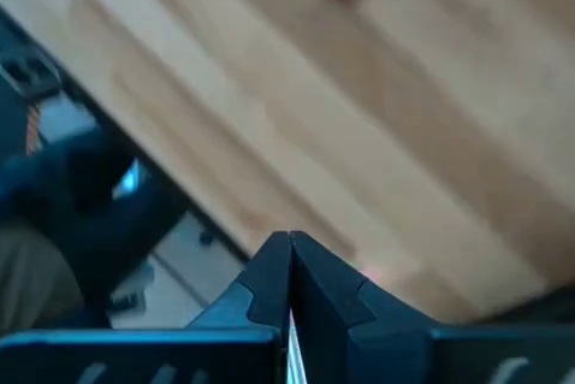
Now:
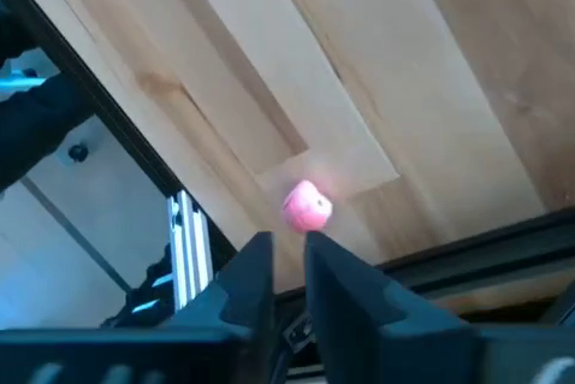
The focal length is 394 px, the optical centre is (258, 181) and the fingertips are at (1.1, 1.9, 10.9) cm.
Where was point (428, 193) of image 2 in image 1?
[452, 279]
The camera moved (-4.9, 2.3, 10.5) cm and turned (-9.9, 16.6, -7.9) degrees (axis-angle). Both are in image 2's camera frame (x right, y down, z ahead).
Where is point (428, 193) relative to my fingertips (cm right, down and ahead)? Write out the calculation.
In image 1: (452, 279)
Lens distortion: small
Without the rotation = (452, 279) rotated by (9.9, -16.6, 7.9) degrees = (313, 219)
Disparity in x = 313 - 428 = -115 px
Pixels from centre = 313 - 258 = 55 px
Depth = (focal length * move right - pixels from centre * move ahead) / disparity = (394 * (-4.9) - 55 * 10.5) / (-115) = (-1930.6 - 577.5) / (-115) = -2508.1 / (-115) = 21.8 cm
Right of the camera = (x - centre x) * depth / focal length = (428 - 258) * 21.8 / 394 = 9.4 cm
Down from the camera = (y - centre y) * depth / focal length = (193 - 181) * 21.8 / 394 = 0.7 cm
Offset = (right, down, depth) - fingertips = (9.4, 0.7, 21.8) - (1.1, 1.9, 10.9) = (8.3, -1.2, 10.9) cm
Between the fingers? no
